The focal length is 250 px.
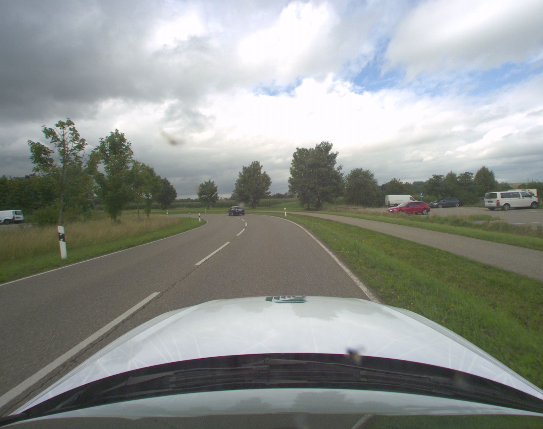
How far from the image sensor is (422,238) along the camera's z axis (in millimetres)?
10537

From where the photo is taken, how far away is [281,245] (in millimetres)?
9024

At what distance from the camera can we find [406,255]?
27.3 feet

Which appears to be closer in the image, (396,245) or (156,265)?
(156,265)

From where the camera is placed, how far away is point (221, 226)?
19.7m

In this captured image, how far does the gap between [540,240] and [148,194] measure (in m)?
34.3

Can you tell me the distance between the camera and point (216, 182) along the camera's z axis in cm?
7151

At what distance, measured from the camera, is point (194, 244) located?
10.2 metres

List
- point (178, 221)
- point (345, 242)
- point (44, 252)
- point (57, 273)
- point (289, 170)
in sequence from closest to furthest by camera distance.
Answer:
point (57, 273)
point (345, 242)
point (44, 252)
point (178, 221)
point (289, 170)

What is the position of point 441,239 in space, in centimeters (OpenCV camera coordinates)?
(704, 100, 1009)

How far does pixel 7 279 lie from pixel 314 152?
42.1 metres

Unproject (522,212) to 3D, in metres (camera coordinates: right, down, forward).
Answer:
(23.13, -0.22, 21.99)

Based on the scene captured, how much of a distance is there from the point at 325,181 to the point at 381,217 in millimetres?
19808

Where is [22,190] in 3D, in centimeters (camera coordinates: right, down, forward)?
(-3933, -387, 4146)

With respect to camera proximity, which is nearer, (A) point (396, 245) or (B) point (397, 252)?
(B) point (397, 252)

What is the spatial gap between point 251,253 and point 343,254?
109 inches

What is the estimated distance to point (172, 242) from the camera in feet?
36.9

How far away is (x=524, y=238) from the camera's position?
912cm

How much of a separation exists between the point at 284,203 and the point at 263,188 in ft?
26.7

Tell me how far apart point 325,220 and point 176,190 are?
225 feet

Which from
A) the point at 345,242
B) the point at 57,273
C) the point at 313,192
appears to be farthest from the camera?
the point at 313,192

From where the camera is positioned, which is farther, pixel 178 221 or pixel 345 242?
pixel 178 221

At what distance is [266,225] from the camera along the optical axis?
58.7 feet
